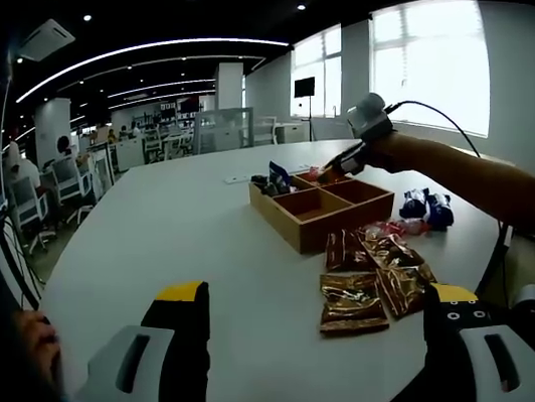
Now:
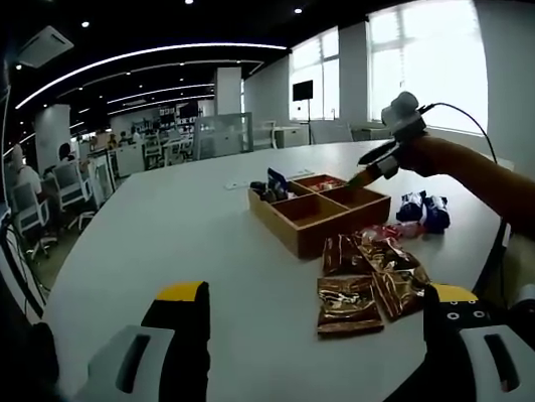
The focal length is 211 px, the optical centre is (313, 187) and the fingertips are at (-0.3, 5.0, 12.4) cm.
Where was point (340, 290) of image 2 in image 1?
[344, 286]
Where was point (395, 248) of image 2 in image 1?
[399, 244]
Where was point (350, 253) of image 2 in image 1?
[353, 249]
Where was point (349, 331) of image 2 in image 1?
[353, 330]
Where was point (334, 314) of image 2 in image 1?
[338, 312]
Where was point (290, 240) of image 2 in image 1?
[292, 235]
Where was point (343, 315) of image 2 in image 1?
[347, 313]
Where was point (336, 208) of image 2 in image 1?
[338, 203]
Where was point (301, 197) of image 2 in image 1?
[303, 192]
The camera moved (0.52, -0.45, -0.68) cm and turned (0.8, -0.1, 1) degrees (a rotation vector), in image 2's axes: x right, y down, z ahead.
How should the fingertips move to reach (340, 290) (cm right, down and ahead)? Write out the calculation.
Same point in image 1: (344, 286)
Lens distortion: small
Corrected for the turn = (344, 286) rotated by (-0.8, 0.1, -1) degrees = (346, 289)
Disparity in x = 346 - 340 = 6 px, too small to triangulate
Estimated depth ≈ 20.8 cm
Right of the camera ≈ 2.9 cm
Down from the camera ≈ 11.1 cm
Offset = (right, down, depth) - fingertips = (2.9, 11.1, 20.8) - (-0.3, 5.0, 12.4) = (3.2, 6.1, 8.4) cm
Between the fingers? no
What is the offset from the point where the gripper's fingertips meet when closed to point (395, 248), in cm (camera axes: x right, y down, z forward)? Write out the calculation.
Same point in image 1: (399, 244)
Lens distortion: small
Corrected for the turn = (399, 244) rotated by (-0.8, 0.1, -1) degrees = (401, 246)
Disparity in x = 401 - 395 = 6 px, too small to triangulate
Estimated depth ≈ 26.8 cm
Right of the camera ≈ 11.4 cm
Down from the camera ≈ 8.4 cm
Offset = (right, down, depth) - fingertips = (11.4, 8.4, 26.8) - (-0.3, 5.0, 12.4) = (11.7, 3.4, 14.4) cm
Between the fingers? no
